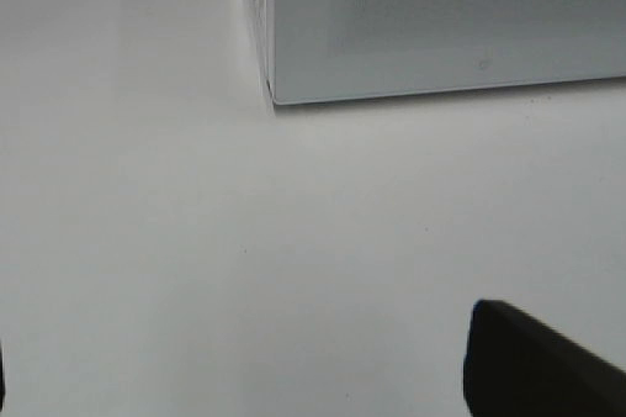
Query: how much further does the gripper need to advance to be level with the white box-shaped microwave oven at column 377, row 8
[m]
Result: 0.353 metres
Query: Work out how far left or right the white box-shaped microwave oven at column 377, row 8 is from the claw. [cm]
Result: 10.8 centimetres to the right
